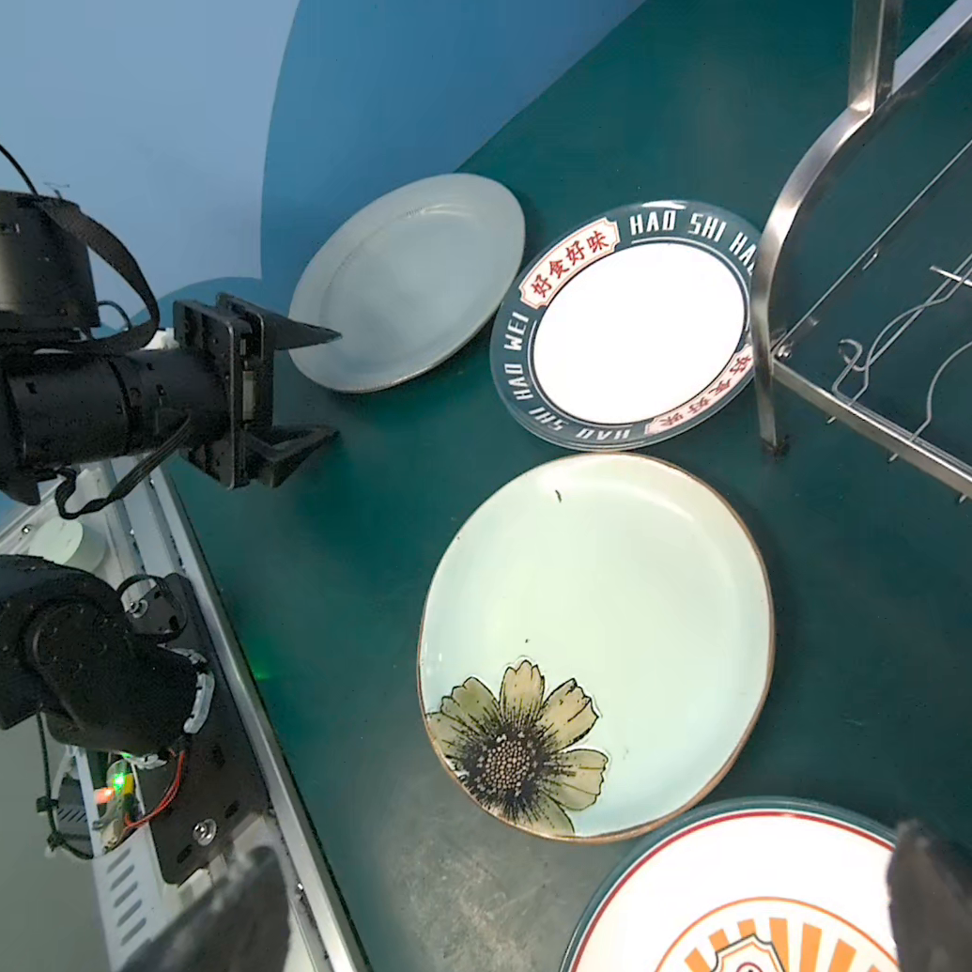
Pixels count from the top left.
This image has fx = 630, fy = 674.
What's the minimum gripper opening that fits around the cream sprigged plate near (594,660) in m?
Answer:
Approx. 0.202 m.
